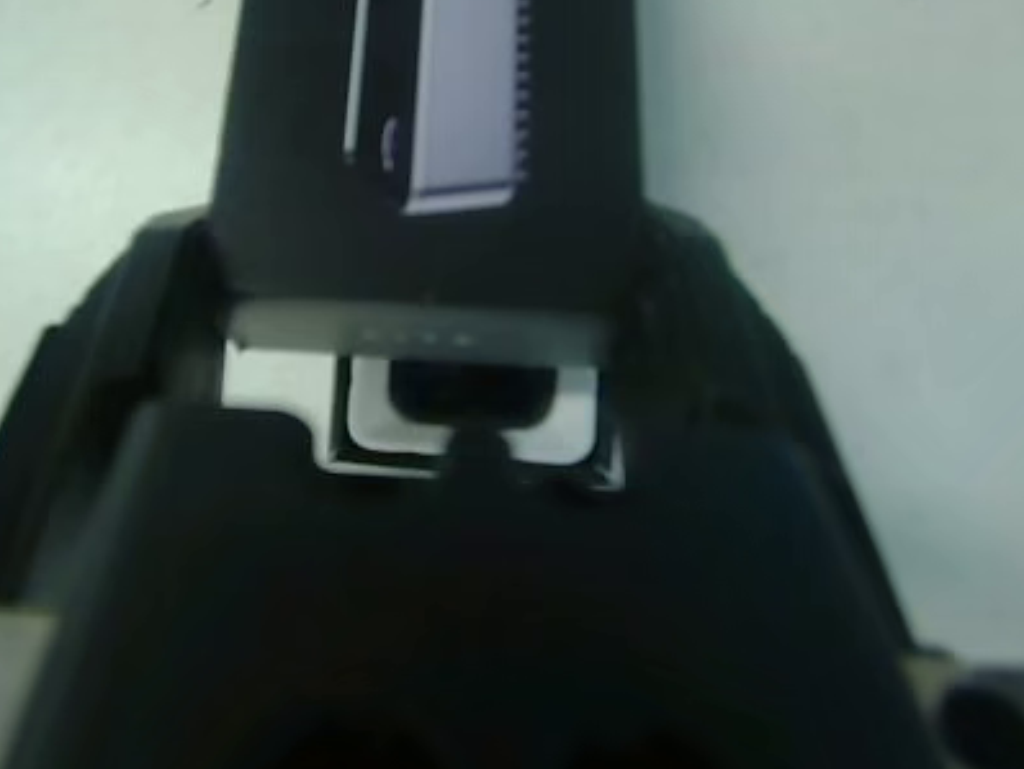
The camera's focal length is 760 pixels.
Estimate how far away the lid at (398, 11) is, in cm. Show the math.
Actual size ≈ 5.2 cm
Opposite edges: (244, 6), (632, 19)
Size in the image = √((632 − 244)² + (19 − 6)²) = 388 px
Depth = focal length × actual size / size in the image = 760 × 5.2 / 388 = 10.2 cm
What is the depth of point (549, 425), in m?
0.122
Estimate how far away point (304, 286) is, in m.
0.093
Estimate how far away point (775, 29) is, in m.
0.157
